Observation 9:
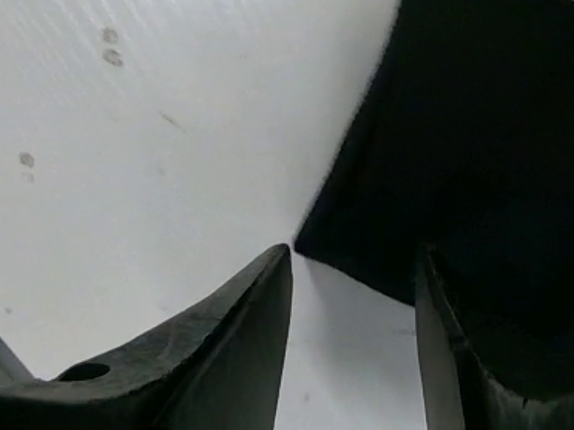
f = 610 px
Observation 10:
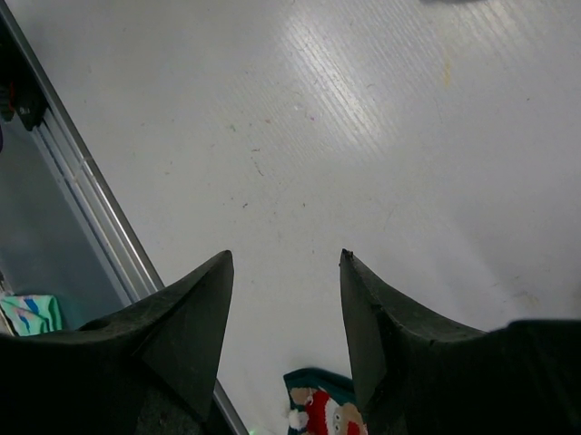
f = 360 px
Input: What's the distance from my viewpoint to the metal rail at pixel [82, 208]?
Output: ~48.9 cm
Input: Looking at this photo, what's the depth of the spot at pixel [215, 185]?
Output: ~33.8 cm
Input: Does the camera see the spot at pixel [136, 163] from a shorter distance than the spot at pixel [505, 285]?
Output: no
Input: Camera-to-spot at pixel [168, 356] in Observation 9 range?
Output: ~8.6 cm
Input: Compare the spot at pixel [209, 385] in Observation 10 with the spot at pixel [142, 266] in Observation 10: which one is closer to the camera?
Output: the spot at pixel [209, 385] in Observation 10
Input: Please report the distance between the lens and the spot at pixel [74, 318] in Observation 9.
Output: ~18.9 cm
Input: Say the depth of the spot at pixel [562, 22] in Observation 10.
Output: ~17.3 cm
